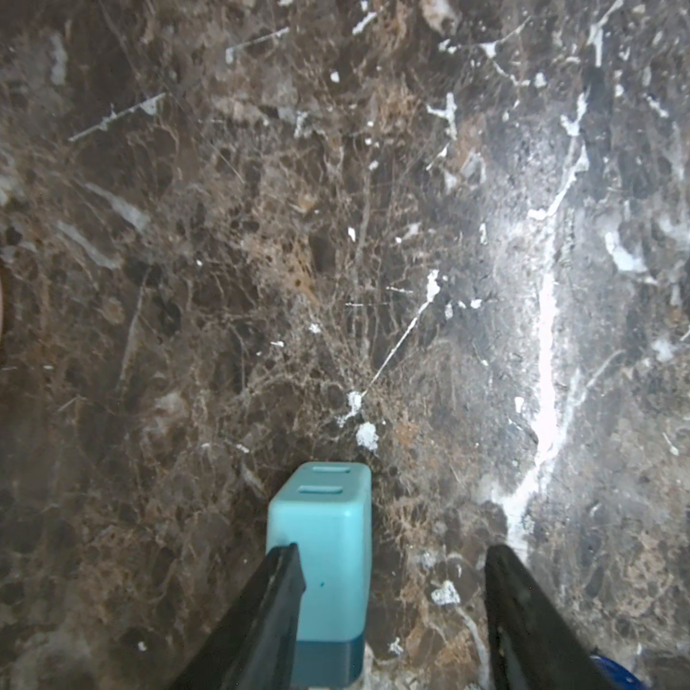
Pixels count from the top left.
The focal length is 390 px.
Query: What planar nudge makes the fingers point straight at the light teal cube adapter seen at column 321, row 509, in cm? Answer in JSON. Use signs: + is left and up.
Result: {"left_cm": 1.8, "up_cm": 0.9}
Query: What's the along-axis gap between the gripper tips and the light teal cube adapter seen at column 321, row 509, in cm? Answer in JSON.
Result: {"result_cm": 0.7}
